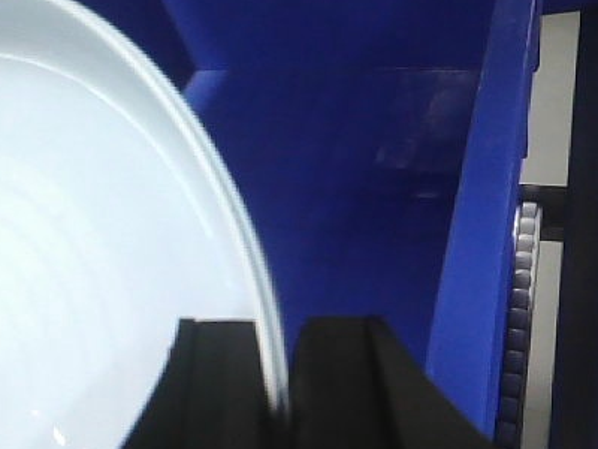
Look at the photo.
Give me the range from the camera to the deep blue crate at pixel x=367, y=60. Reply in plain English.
Close to 24.4 inches.
